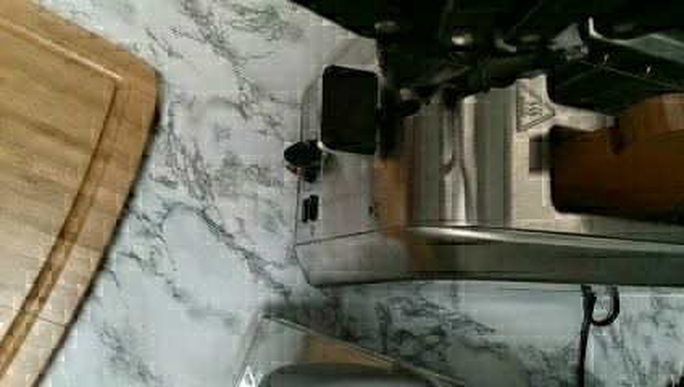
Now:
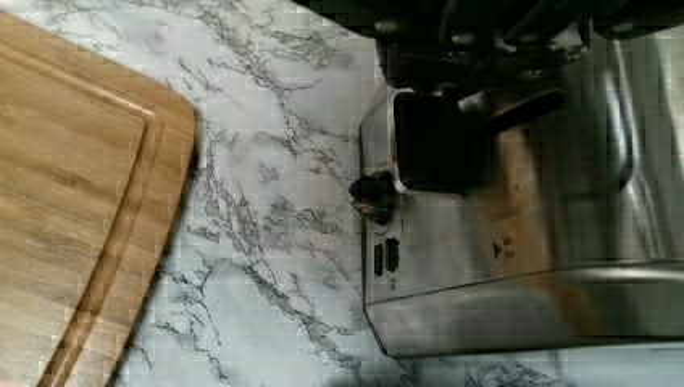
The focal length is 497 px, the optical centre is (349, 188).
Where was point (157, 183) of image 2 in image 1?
[123, 137]
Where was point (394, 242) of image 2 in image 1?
[316, 198]
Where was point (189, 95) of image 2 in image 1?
[154, 61]
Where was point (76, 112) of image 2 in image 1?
[56, 74]
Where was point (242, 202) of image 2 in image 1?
[197, 156]
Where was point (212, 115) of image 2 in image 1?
[173, 79]
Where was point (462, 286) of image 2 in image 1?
[353, 234]
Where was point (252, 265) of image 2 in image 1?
[204, 209]
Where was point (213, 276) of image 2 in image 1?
[171, 216]
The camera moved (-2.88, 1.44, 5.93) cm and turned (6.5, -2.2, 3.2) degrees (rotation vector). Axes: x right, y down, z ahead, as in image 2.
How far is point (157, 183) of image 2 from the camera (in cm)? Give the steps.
Same point in image 1: (123, 137)
Lens distortion: small
Corrected for the turn = (123, 137) rotated by (-6.5, 2.2, -3.2) degrees = (146, 206)
Shift in y = 206 - 183 = 23 px
Pixels from centre = 206 - 188 = 18 px
Depth = (focal length * move down - pixels from centre * move ahead) / shift = (497 * 1.44 - 18 * 5.93) / 23 = (715.68 - 106.74) / 23 = 608.94 / 23 = 26.5 cm
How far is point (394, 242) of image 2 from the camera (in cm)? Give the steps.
Same point in image 1: (316, 198)
Lens distortion: small
Corrected for the turn = (316, 198) rotated by (-6.5, 2.2, -3.2) degrees = (337, 256)
Shift in x = 337 - 394 = -57 px
Pixels from centre = 337 - 349 = -12 px
Depth = (focal length * move right - pixels from centre * move ahead) / shift = (497 * (-2.88) - (-12) * 5.93) / (-57) = (-1431.36 - (-71.16)) / (-57) = -1360.2 / (-57) = 23.9 cm
